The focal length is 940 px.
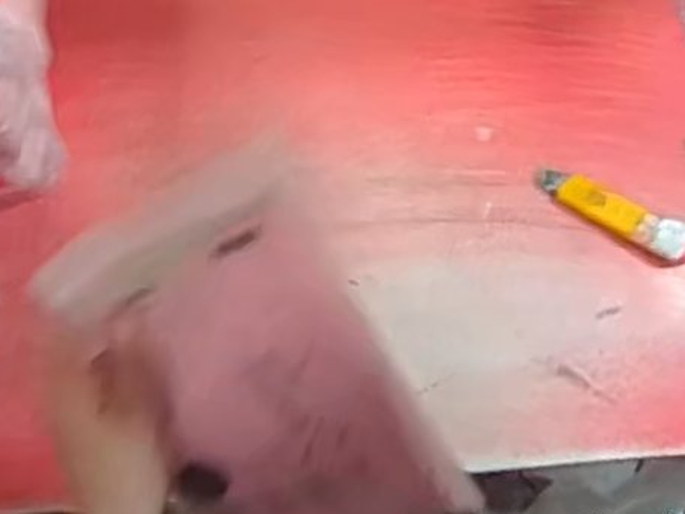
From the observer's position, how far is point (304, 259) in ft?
1.65

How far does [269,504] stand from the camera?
561 mm

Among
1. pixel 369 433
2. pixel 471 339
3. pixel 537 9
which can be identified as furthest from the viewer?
pixel 537 9

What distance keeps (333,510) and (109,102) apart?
19.09 inches

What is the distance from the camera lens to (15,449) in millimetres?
785

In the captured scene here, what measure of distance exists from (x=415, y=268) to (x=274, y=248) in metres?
0.37

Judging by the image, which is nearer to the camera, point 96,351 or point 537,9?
point 96,351

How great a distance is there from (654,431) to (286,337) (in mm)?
453

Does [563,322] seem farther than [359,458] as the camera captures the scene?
Yes

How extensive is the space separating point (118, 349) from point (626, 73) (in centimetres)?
62.0

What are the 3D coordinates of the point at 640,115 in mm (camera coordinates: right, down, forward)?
(295, -140, 936)

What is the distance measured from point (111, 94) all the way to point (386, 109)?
26.3 centimetres

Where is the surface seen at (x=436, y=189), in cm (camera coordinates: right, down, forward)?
(8.8, -6.3, 88.2)

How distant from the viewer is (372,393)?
0.52 metres

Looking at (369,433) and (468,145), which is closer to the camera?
(369,433)

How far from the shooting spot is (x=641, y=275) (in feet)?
2.86

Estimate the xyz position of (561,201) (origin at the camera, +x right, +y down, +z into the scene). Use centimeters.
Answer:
(20.5, -5.2, 88.7)

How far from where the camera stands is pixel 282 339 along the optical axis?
508 mm

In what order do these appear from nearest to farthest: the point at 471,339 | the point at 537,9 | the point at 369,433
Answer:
the point at 369,433 → the point at 471,339 → the point at 537,9

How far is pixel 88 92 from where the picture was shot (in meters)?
0.87

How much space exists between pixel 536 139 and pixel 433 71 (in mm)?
121

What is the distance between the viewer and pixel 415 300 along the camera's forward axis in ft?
2.78

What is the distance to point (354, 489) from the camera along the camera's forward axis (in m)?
0.54
